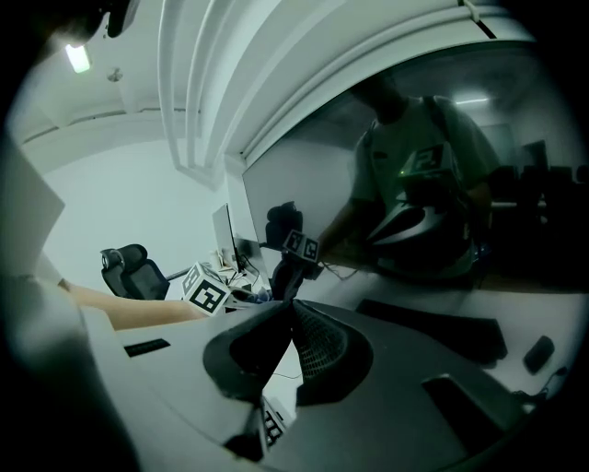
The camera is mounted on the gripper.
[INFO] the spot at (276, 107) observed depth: 2.3 ft
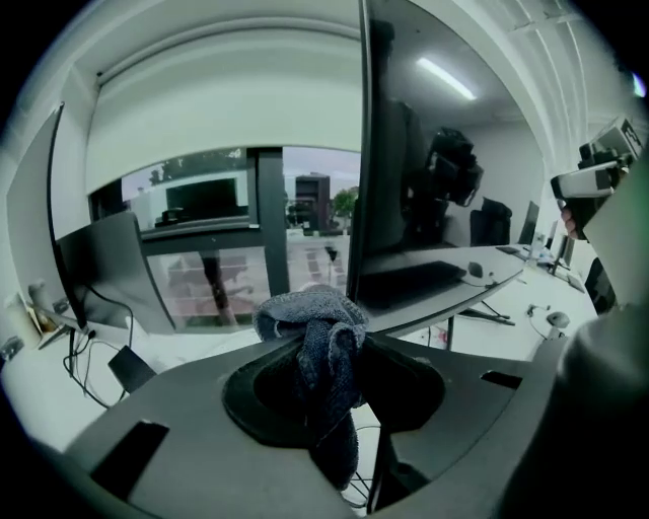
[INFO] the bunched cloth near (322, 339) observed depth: 0.3 ft
